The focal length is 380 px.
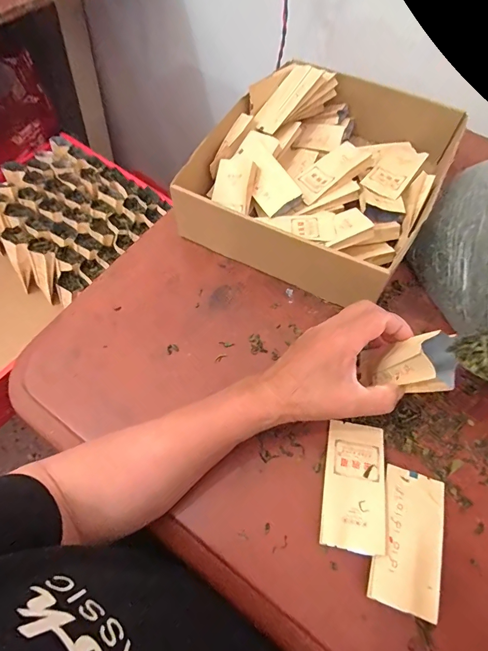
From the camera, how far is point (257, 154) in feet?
1.609

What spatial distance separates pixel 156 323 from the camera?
440mm

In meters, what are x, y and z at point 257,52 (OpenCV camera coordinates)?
(0.039, -0.796, 1.105)

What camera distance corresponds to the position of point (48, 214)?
0.614 metres

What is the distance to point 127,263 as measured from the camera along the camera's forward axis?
486mm

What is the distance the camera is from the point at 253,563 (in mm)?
330

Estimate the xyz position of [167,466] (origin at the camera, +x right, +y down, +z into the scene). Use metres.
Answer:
(-0.063, 0.115, 0.311)

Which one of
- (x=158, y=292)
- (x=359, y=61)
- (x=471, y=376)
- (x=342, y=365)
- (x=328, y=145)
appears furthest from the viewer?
(x=359, y=61)

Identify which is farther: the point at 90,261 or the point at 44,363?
the point at 90,261

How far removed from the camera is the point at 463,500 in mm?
346

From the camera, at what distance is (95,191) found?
652 mm

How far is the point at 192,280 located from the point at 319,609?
1.156ft

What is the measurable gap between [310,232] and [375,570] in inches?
13.60

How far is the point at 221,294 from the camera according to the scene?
1.501ft

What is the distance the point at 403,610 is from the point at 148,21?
1228mm

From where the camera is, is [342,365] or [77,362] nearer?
[342,365]

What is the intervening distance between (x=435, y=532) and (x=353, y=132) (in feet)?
1.784

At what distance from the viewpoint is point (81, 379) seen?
1.368 ft

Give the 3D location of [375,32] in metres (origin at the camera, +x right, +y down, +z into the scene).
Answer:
(0.224, -0.501, 0.647)

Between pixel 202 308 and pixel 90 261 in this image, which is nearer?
pixel 202 308

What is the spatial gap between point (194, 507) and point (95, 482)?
97 mm

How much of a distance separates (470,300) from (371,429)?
16.2 cm

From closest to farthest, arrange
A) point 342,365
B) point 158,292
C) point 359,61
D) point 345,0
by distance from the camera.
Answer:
1. point 342,365
2. point 158,292
3. point 345,0
4. point 359,61
